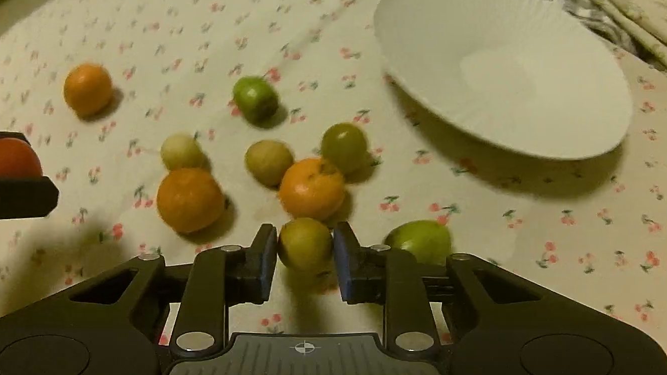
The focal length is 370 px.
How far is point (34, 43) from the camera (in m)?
0.336
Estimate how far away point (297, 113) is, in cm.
25.0
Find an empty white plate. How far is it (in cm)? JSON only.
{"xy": [571, 127], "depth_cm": 20.7}
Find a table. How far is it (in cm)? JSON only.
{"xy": [205, 36], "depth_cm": 31.1}
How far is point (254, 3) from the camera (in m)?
0.344
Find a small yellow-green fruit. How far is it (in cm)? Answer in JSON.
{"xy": [304, 244], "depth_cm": 13.3}
